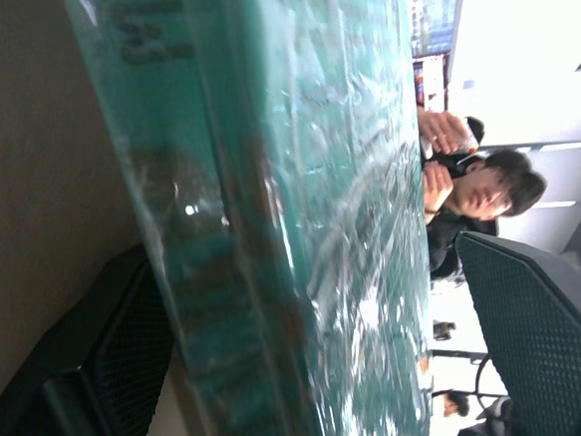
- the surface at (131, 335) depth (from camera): 2.6 in
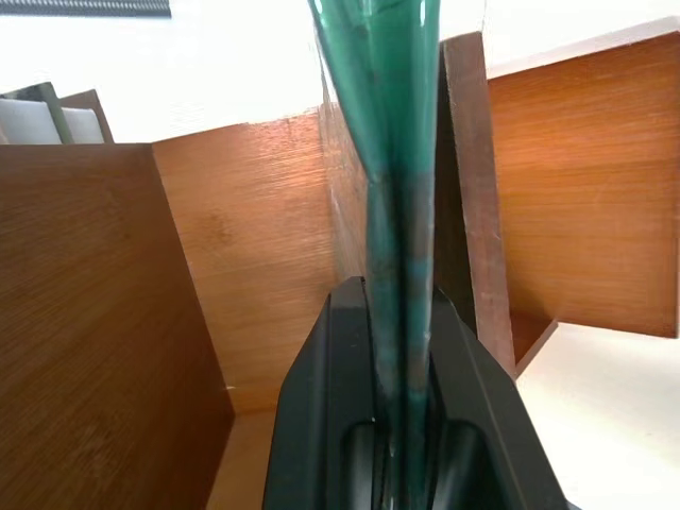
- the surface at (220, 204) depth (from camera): 9.4 in
